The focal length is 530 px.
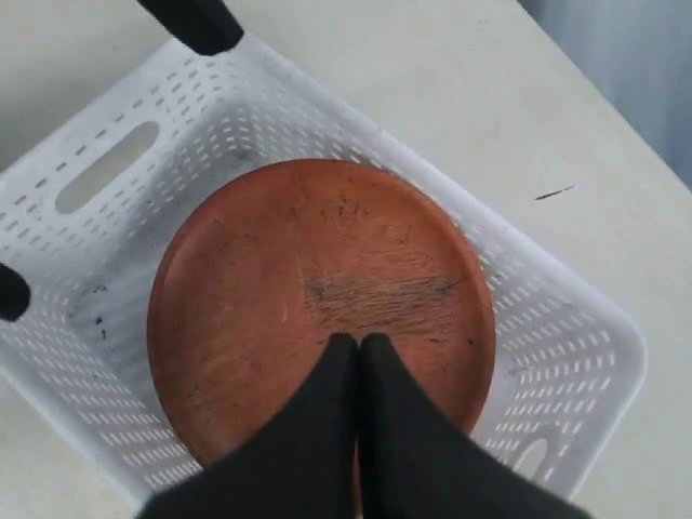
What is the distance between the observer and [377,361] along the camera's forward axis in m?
0.101

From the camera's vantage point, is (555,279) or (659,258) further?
(659,258)

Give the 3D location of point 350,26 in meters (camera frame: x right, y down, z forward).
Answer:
(0.004, -0.130, 0.328)

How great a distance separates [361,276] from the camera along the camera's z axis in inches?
7.53

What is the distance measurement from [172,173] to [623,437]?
25.6 centimetres

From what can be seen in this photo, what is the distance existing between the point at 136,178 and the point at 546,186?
8.43 inches

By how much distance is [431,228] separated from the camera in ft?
0.639

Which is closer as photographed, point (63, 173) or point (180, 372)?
point (180, 372)

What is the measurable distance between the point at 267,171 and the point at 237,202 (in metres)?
0.017

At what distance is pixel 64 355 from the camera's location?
22.0 centimetres

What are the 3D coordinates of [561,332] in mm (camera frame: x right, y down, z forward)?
(86, 37, 214)

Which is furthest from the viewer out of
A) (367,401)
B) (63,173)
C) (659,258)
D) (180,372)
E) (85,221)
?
(659,258)

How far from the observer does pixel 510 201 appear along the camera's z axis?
11.56 inches

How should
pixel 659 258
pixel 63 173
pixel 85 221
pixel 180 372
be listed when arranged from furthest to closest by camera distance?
1. pixel 659 258
2. pixel 85 221
3. pixel 63 173
4. pixel 180 372

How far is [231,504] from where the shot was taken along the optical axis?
0.179 feet

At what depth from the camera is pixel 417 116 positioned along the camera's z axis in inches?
12.15

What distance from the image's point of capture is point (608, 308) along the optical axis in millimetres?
186

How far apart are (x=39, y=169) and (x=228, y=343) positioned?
0.097m

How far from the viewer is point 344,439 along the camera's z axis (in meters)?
0.075

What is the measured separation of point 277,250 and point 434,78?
0.581 ft

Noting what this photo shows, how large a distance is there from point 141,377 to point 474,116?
226 mm

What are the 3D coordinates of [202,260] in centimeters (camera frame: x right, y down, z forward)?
(-5.1, 0.8, 19.3)
